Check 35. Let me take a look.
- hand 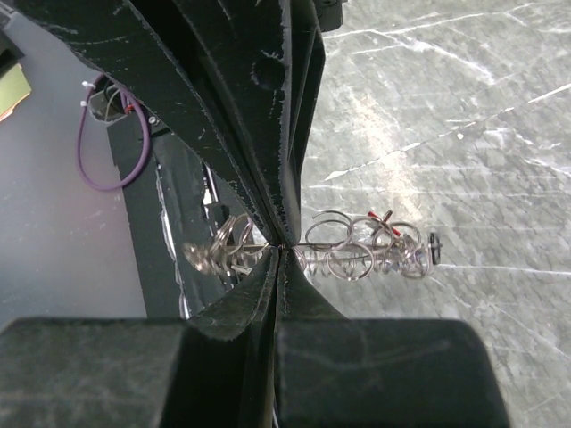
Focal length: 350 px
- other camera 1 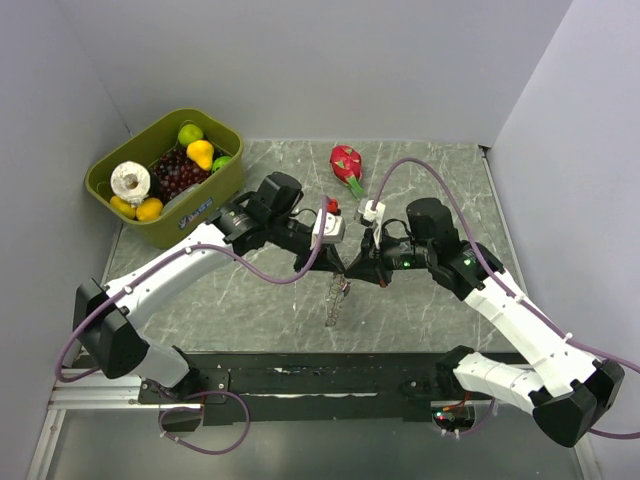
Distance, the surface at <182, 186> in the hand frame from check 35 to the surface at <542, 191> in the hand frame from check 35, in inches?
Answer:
about 15.9 inches
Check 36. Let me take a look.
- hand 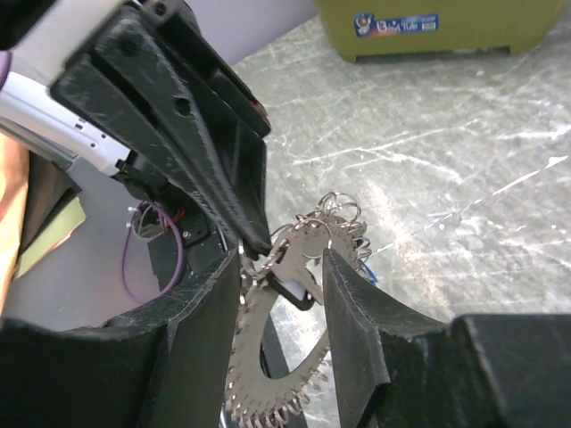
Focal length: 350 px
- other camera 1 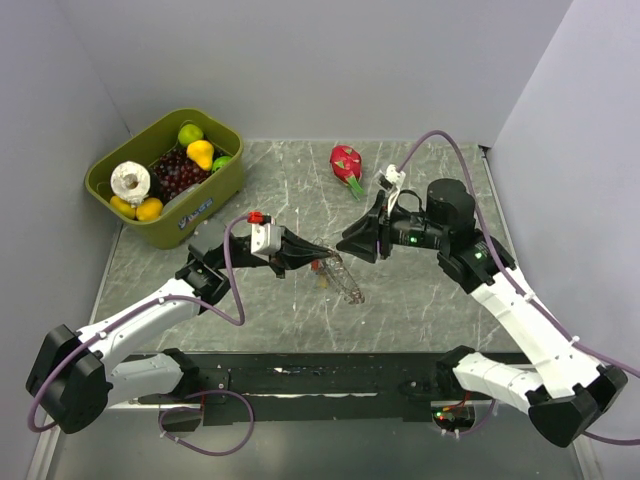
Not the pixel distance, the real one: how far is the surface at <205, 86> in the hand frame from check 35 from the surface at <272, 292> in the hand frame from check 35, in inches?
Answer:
about 2.2 inches
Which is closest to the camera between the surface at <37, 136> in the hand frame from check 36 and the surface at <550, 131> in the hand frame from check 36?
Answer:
the surface at <550, 131> in the hand frame from check 36
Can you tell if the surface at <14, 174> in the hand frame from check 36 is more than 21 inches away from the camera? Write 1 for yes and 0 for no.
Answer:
1
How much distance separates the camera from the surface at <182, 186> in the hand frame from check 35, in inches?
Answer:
about 17.7 inches
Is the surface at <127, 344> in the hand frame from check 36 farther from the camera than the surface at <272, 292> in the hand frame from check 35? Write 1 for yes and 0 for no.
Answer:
0
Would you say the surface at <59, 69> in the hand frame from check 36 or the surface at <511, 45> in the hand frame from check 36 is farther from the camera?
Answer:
the surface at <511, 45> in the hand frame from check 36
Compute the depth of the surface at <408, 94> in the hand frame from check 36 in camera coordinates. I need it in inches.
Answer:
about 21.8 inches
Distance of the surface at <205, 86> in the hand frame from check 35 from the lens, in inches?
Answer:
about 3.4 inches
